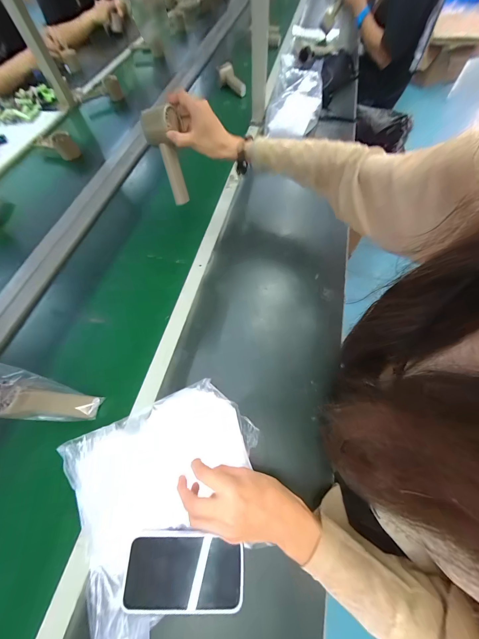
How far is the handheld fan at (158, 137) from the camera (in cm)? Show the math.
Edges: (155, 106), (187, 203)
Actual span across the view ≈ 19.7 cm
Span in pixels = √((187 - 155)² + (203 - 106)²) = 102 px
Focal length ≈ 230 px
Distance from the camera = focal length · actual span / span in pixels = 230 · 19.7 / 102 = 44.4 cm
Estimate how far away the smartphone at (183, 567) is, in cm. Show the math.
Edges: (126, 573), (244, 573)
Actual span across the view ≈ 15.3 cm
Span in pixels = 244 - 126 = 118 px
Distance from the camera = focal length · actual span / span in pixels = 230 · 15.3 / 118 = 29.8 cm
